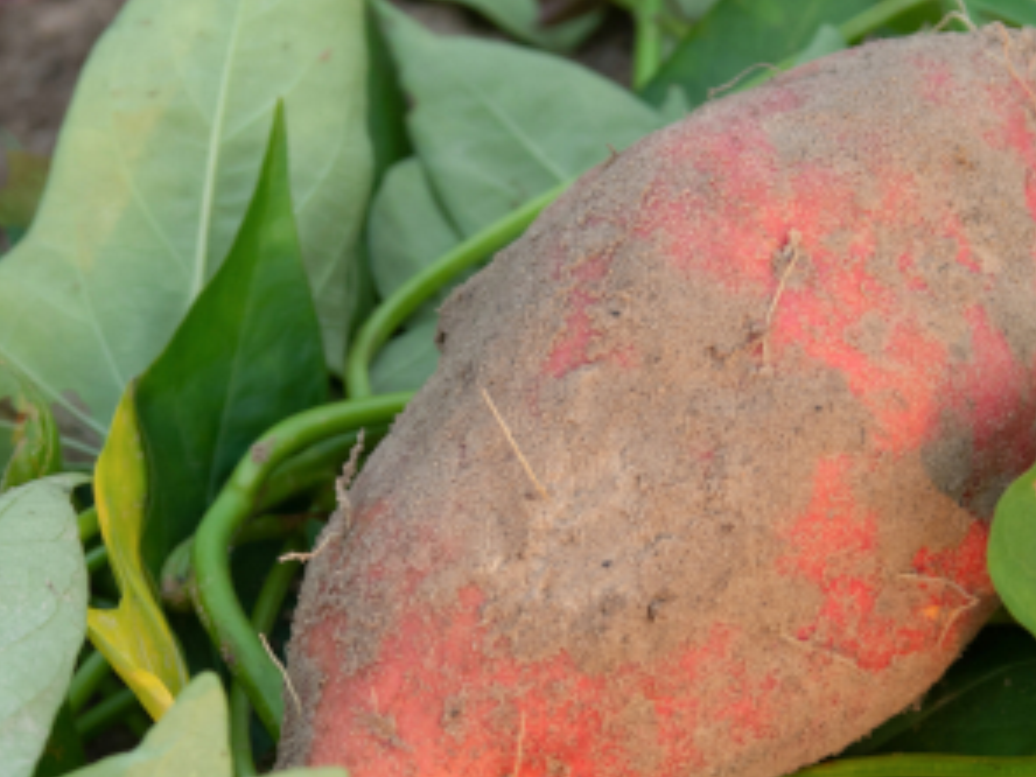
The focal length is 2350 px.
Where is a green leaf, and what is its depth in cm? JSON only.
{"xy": [145, 176], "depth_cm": 37.5}
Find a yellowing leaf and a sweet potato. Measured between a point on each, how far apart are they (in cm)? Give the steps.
Yellowing leaf: at (127, 561), depth ≈ 31.4 cm
Sweet potato: at (712, 456), depth ≈ 31.1 cm
Difference across the image ≈ 7.9 cm
Depth difference = 31.4 - 31.1 = 0.3 cm
Distance = √(difference across the image² + depth difference²) = √(7.9² + 0.3²) = 7.9 cm
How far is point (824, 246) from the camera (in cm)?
32.1
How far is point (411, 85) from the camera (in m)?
0.41
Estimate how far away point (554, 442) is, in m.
0.31
